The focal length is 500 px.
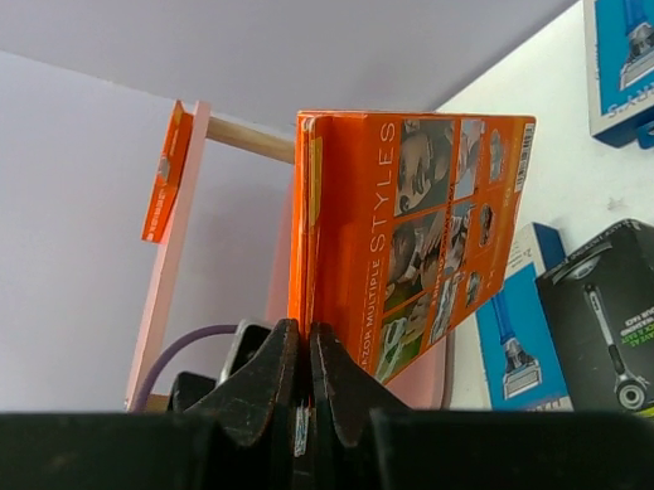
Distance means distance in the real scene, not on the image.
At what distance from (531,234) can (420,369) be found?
223mm

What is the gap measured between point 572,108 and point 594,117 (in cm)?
8.0

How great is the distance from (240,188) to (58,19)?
36.2 centimetres

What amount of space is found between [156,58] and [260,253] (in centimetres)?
34.8

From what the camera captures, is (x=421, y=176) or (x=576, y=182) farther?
(x=576, y=182)

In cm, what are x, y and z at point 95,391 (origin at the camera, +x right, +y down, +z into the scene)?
(-34.0, 21.4, 70.2)

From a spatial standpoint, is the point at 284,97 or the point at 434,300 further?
the point at 284,97

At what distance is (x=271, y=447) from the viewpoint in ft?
0.244

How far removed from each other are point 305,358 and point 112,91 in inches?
32.52

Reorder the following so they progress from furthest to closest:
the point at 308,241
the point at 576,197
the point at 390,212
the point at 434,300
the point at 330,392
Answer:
the point at 576,197, the point at 434,300, the point at 390,212, the point at 308,241, the point at 330,392

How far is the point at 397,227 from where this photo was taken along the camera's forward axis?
15.3cm

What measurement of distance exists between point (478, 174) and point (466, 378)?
16.55 inches

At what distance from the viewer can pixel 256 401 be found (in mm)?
84

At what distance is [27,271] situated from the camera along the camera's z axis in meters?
0.703

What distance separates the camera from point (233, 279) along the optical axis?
2.702 ft

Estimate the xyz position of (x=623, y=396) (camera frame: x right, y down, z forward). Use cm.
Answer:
(20.5, 10.5, 34.6)

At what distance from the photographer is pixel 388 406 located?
83mm

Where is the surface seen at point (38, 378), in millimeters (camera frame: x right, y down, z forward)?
(-410, 190, 677)

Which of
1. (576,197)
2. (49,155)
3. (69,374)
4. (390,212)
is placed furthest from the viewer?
(49,155)

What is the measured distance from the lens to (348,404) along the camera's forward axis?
8.3cm

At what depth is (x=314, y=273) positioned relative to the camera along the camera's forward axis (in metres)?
0.130

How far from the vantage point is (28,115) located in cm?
75.5
